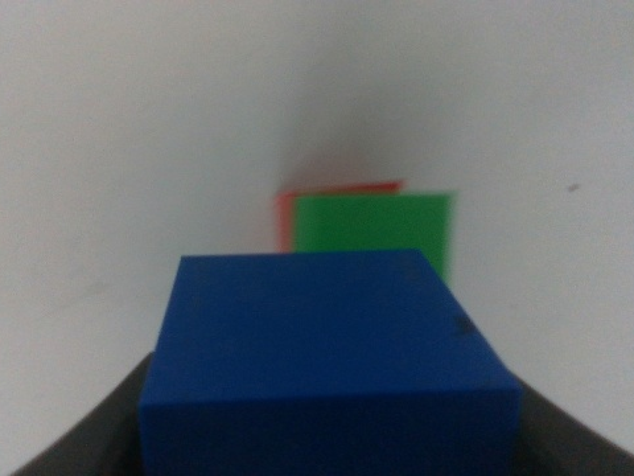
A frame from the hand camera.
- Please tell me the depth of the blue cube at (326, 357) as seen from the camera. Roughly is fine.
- 10 centimetres.
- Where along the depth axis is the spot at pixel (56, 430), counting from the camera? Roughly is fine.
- 28 centimetres.
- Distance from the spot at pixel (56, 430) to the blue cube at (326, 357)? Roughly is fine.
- 23 centimetres.
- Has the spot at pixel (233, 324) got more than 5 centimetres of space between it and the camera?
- Yes.
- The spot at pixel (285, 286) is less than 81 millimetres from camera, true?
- No.
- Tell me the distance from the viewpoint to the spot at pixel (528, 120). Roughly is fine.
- 30 centimetres.
